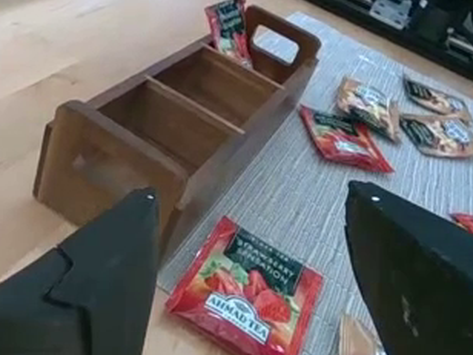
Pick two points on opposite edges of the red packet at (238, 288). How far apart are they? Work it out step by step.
Actual size ≈ 6.4 cm
Opposite edges: (194, 260), (305, 331)
Apparent size = sqrt((305 - 194)^2 + (331 - 260)^2) = 132 px
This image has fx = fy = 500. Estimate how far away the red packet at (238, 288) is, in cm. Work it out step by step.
Depth = focal length * actual size / apparent size = 500 * 6.4 / 132 = 24.2 cm
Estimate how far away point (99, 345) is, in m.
0.065
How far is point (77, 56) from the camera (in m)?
0.393
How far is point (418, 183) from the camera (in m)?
0.399
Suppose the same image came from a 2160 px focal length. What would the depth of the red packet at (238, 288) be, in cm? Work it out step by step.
Depth = focal length * actual size / apparent size = 2160 * 6.4 / 132 = 104.7 cm
